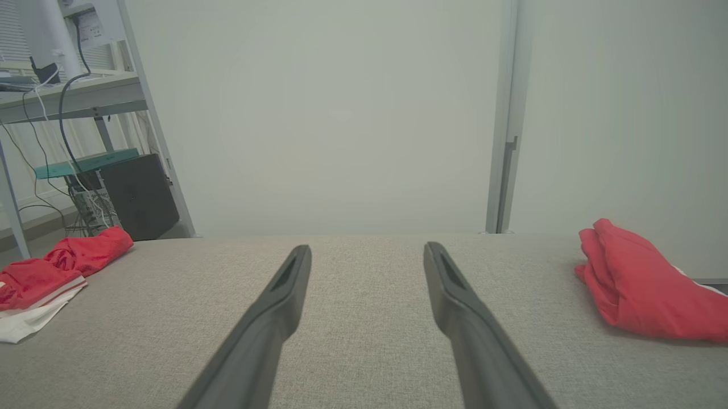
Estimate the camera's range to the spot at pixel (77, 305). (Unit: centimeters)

about 37.9 centimeters

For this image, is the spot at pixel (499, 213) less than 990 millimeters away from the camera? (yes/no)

yes

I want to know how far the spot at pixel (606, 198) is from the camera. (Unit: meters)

about 0.716 meters

